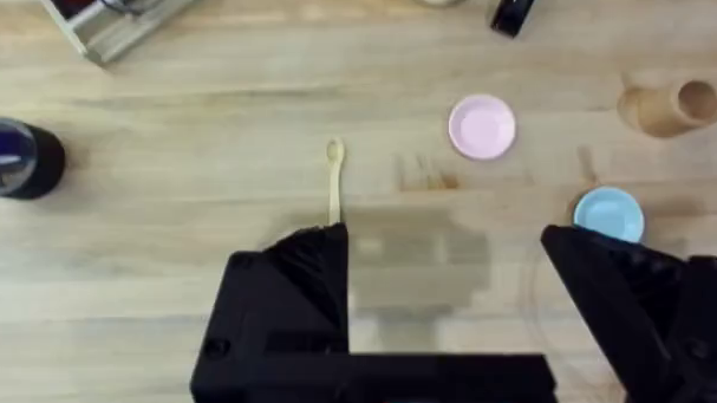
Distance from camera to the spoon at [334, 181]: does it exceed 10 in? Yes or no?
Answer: yes
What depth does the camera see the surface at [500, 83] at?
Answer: 21.1 in
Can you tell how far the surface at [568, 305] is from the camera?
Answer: 20.1 in
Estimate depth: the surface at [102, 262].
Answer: 20.4 in
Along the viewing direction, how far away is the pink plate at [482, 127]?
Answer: 20.7 in
